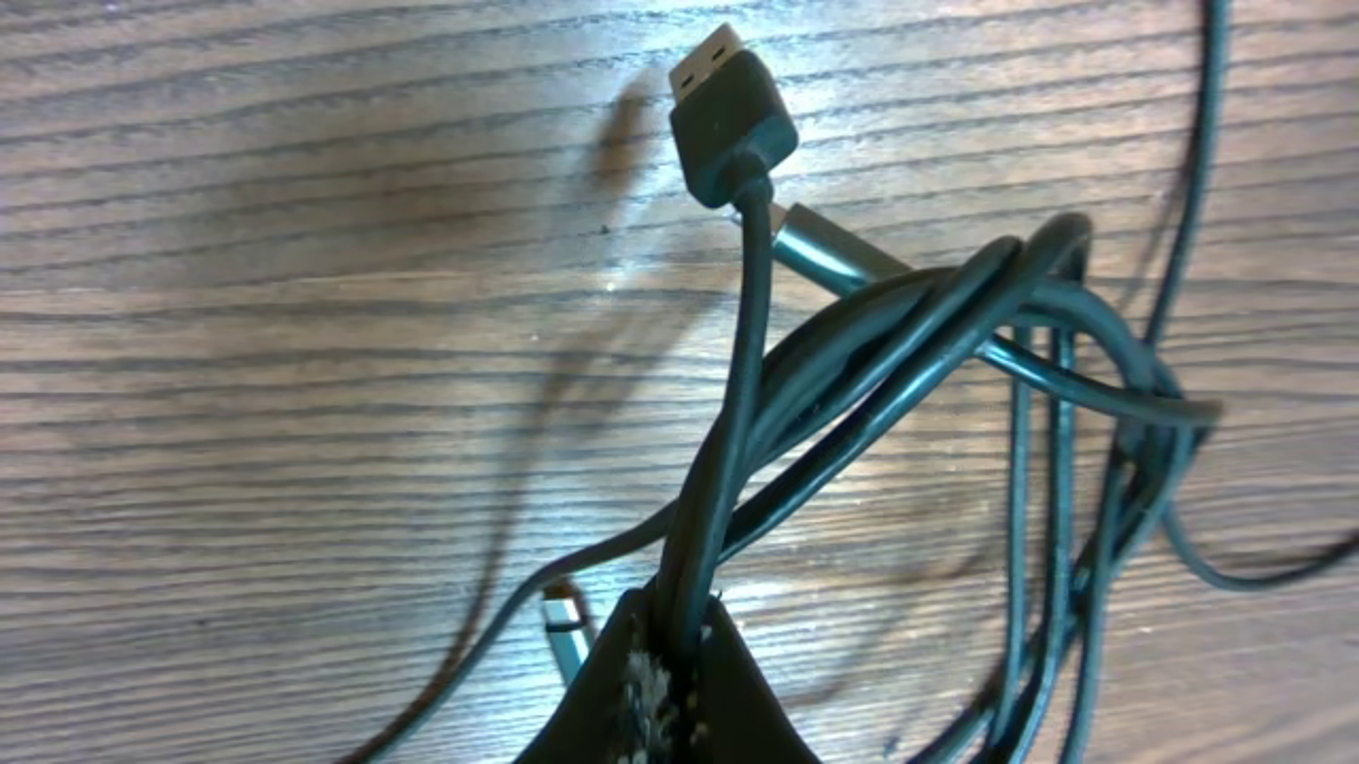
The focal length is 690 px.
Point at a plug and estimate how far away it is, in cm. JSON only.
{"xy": [733, 128], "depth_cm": 8.6}
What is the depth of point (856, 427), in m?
0.091
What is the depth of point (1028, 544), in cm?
19.2
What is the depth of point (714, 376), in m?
0.159
